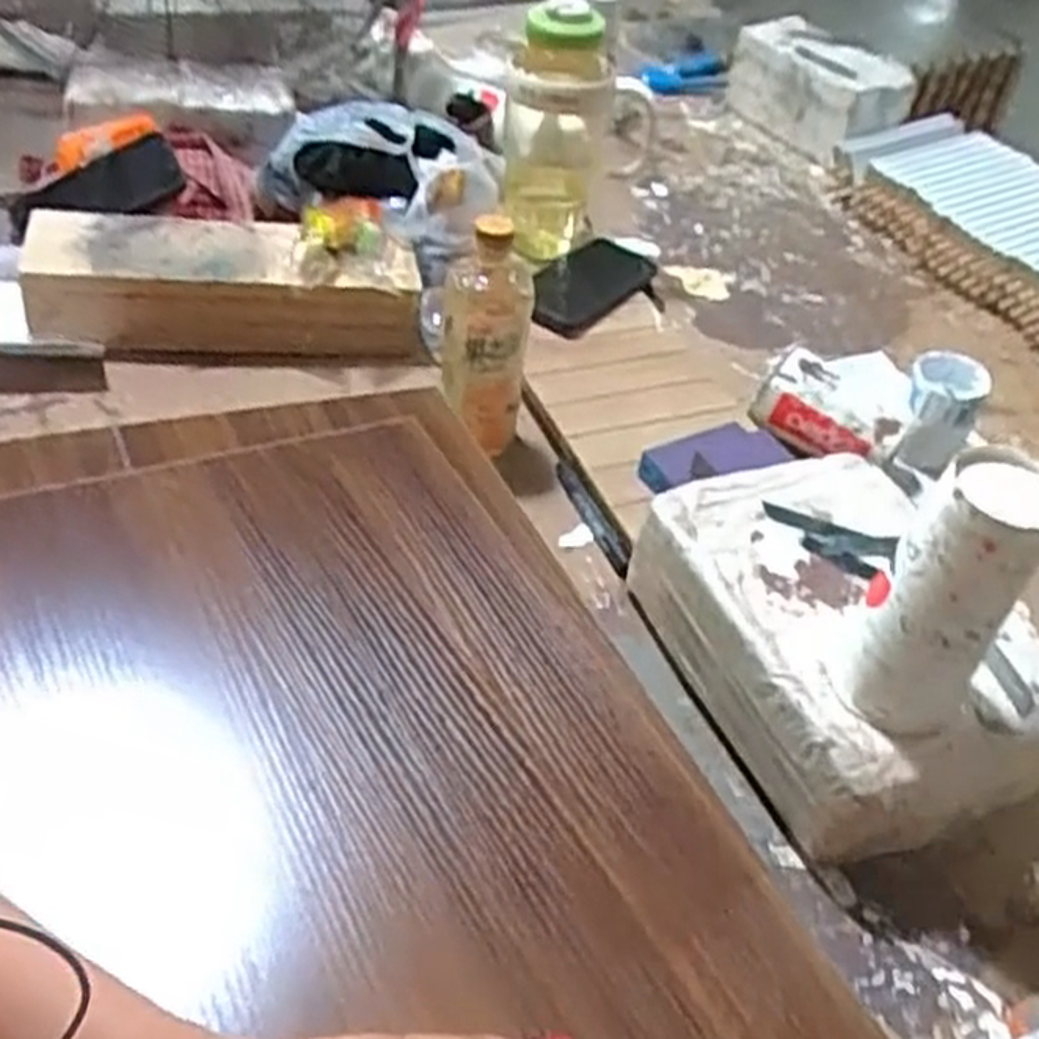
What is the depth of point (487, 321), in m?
0.858
